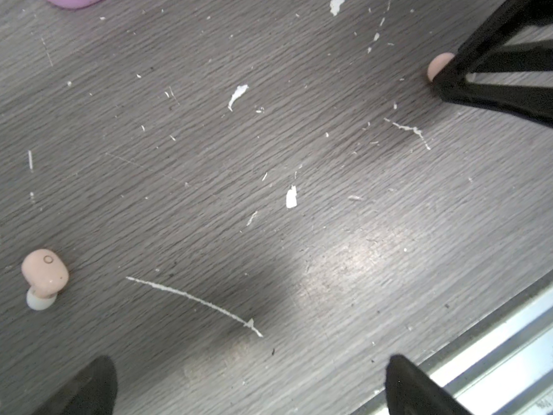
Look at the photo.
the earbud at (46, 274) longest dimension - 27 millimetres
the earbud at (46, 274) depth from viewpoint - 134 millimetres
